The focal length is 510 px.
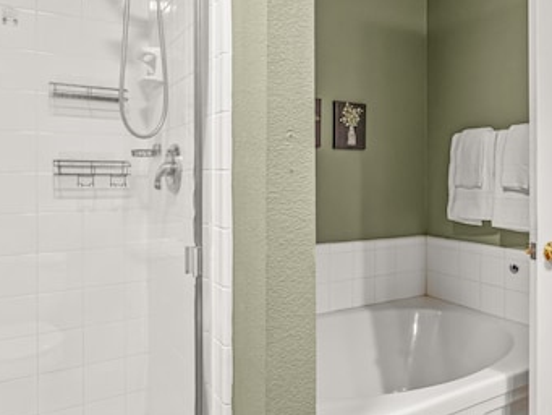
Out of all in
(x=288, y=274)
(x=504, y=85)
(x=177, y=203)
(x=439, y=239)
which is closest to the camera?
(x=288, y=274)

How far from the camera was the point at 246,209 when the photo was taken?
1.21 m

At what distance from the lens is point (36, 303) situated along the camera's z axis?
1.81 metres

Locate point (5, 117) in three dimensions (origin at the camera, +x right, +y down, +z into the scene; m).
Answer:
(-0.85, -0.29, 1.73)

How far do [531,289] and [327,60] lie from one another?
1.56 metres

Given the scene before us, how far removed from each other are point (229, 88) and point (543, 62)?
1169 mm

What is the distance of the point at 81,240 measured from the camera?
71.7 inches

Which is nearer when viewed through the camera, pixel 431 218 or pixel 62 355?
pixel 62 355

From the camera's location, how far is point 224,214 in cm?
131

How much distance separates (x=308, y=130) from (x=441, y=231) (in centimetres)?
202

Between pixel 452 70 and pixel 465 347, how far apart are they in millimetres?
1526

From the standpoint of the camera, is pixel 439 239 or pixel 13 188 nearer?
pixel 13 188

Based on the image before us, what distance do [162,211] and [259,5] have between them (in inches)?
30.5

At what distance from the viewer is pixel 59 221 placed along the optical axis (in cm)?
181

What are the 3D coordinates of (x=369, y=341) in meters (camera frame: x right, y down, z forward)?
(0.50, 0.69, 2.66)

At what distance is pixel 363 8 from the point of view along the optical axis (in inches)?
110

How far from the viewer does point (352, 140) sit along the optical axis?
278cm

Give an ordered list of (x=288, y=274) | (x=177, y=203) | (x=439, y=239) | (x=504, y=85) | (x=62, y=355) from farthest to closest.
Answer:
(x=439, y=239)
(x=504, y=85)
(x=62, y=355)
(x=177, y=203)
(x=288, y=274)

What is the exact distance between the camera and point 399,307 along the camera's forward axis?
278cm

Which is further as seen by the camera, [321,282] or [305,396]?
[321,282]

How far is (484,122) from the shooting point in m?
2.61

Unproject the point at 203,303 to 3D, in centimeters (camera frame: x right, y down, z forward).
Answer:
(-19, 26, 145)

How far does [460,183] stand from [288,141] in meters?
1.80
